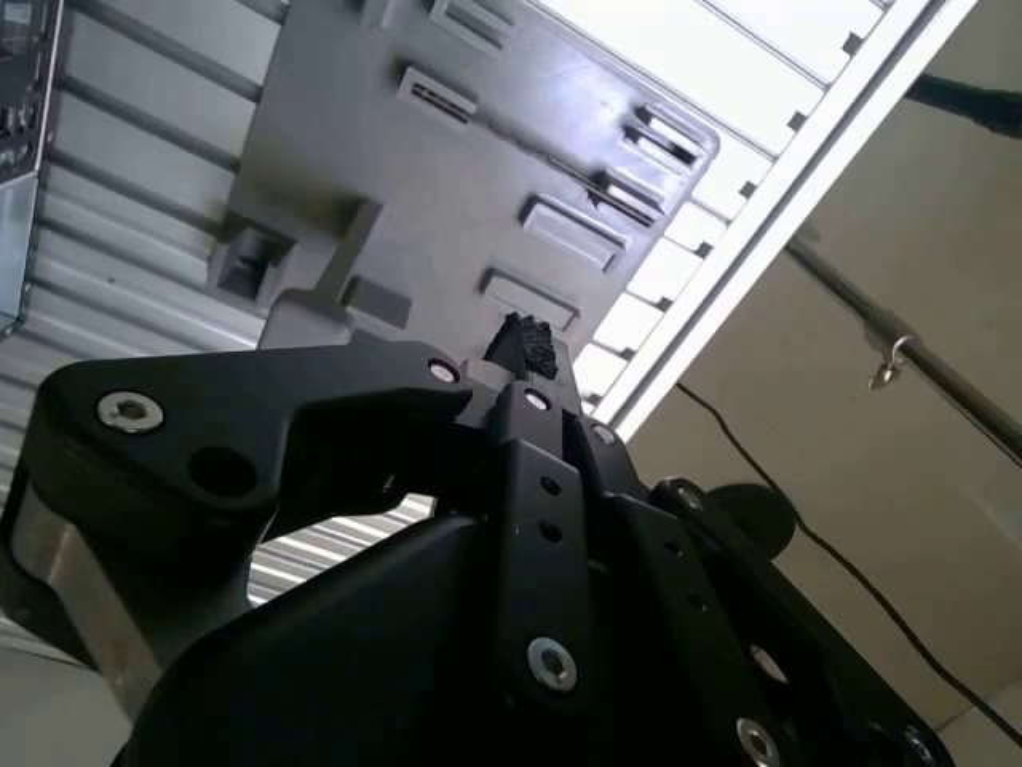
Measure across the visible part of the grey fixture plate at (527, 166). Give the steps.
True size ≈ 22.0 cm
Opposite edges: (255, 116), (664, 228)
Size in the image = √((664 - 255)² + (228 - 116)²) = 424 px
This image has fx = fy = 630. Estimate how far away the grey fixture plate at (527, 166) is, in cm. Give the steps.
Depth = focal length × true size / size in the image = 630 × 22.0 / 424 = 32.7 cm
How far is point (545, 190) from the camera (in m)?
0.336
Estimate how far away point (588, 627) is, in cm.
7.0
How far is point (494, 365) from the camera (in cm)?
13.8
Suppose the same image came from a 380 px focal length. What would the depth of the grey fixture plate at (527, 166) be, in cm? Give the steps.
Depth = focal length × true size / size in the image = 380 × 22.0 / 424 = 19.7 cm
